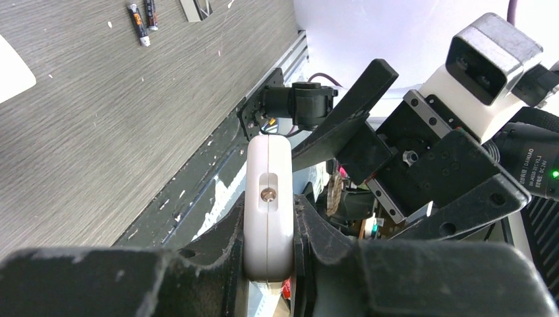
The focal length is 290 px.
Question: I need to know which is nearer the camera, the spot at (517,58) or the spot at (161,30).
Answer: That would be the spot at (517,58).

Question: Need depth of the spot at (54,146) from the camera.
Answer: About 9.8 in.

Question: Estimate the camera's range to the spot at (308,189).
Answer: It's 36.4 in away.

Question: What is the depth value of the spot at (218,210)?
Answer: The spot at (218,210) sits about 19.3 in away.

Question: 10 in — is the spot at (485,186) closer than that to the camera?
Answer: yes

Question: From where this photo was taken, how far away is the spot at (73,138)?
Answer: It's roughly 10.4 in from the lens.

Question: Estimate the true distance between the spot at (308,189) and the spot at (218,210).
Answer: roughly 18.8 in

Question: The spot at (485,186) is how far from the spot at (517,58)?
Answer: That's roughly 2.9 in.

